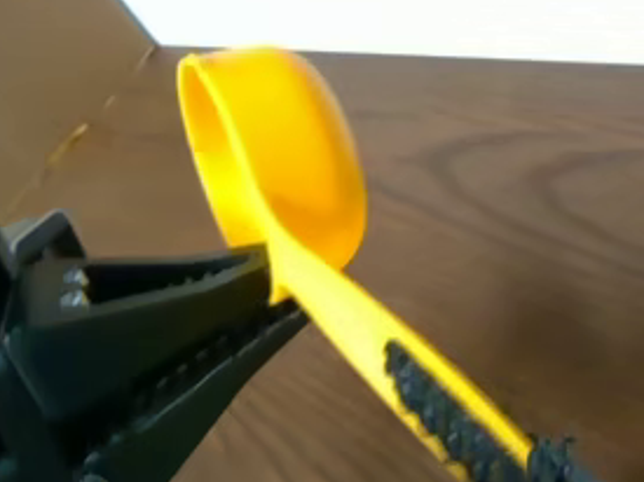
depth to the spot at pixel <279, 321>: 0.19 m
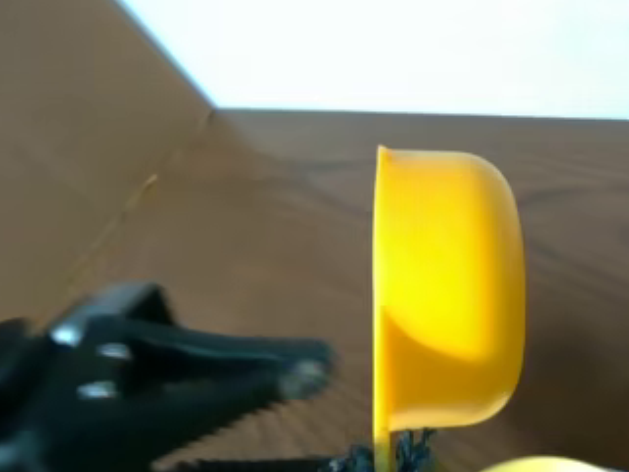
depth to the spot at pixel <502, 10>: 0.47 m
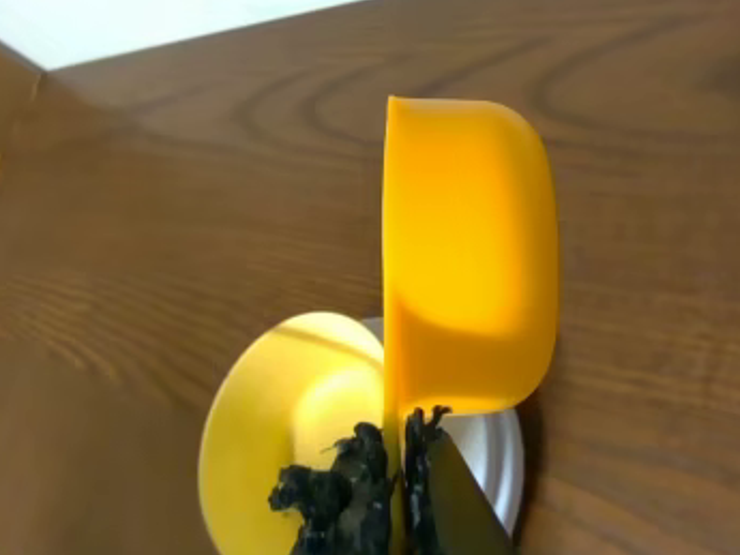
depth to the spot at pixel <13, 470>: 0.60 m
